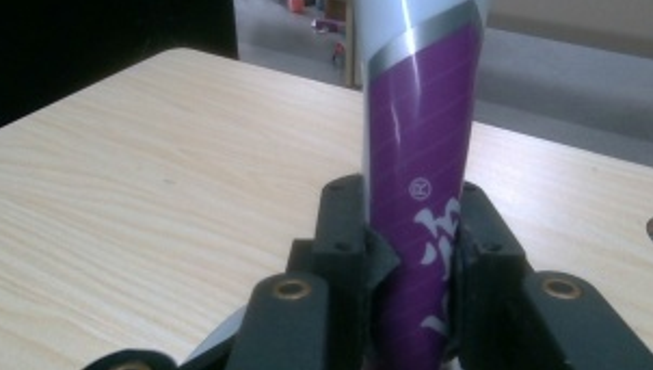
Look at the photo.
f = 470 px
Who's farther from the camera here, the surface at x=59, y=232 or the tube at x=420, y=169?
The more distant is the surface at x=59, y=232.
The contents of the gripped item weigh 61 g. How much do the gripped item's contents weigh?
61 g
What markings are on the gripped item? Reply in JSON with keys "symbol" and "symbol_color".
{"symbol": "®", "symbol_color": "white"}
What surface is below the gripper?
A light wood-grain tabletop
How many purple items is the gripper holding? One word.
One
